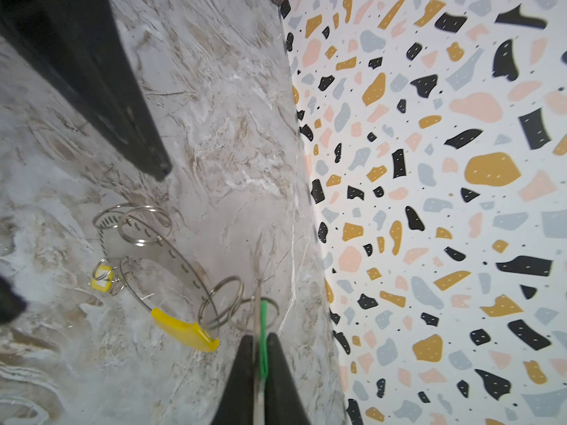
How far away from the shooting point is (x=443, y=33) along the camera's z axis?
46.3 cm

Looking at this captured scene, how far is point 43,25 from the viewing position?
0.224 ft

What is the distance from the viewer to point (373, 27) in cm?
53.5

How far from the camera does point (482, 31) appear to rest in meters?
0.434

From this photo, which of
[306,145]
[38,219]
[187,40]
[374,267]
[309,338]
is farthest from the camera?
[306,145]

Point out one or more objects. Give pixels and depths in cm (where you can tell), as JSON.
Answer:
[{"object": "small yellow tag", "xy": [101, 284], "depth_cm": 24.9}, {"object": "keyring", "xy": [184, 331]}, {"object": "green tag", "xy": [262, 350], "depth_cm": 8.4}]

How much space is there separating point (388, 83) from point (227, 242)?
1.485 feet

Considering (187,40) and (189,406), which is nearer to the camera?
(189,406)

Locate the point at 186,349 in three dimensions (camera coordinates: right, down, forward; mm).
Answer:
(-131, 172, 310)

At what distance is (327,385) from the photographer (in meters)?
0.533

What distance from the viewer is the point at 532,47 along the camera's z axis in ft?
1.322

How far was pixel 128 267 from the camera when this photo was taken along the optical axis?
0.272 m

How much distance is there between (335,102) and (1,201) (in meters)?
0.607

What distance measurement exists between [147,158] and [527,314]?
570 millimetres

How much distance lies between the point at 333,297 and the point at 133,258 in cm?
48.0

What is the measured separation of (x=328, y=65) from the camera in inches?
23.70

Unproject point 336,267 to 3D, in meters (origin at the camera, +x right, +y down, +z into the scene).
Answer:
(0.127, 0.128, 0.611)

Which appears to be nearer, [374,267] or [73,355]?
[73,355]
